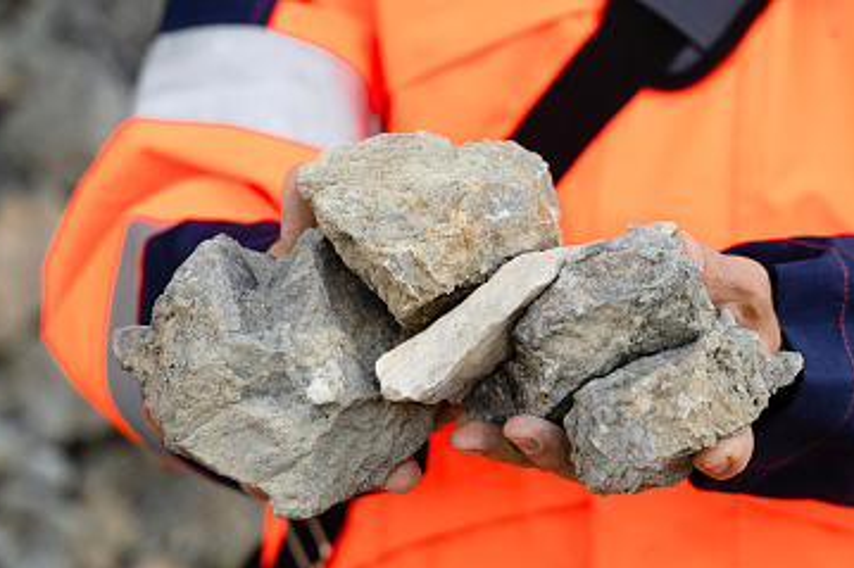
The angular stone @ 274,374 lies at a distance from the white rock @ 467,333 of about 3.9 inches.
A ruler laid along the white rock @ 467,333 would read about 4.3 inches.
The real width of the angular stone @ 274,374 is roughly 5.2 inches.
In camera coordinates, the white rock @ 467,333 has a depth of 26.7 inches.
